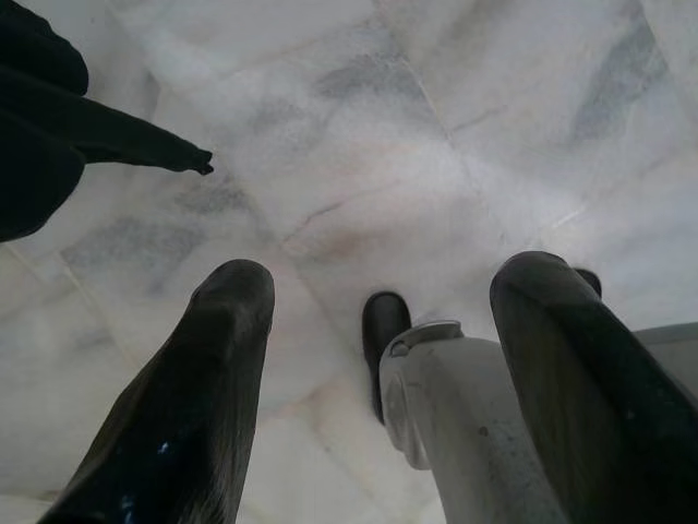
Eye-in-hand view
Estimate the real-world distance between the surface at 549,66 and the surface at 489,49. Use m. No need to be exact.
0.09 m.
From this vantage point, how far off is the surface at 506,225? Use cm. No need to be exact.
61 cm.
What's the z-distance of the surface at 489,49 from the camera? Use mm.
595 mm.
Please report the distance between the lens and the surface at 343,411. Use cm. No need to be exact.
62 cm.
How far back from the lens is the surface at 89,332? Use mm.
620 mm.
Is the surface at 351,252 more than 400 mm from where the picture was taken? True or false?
True.
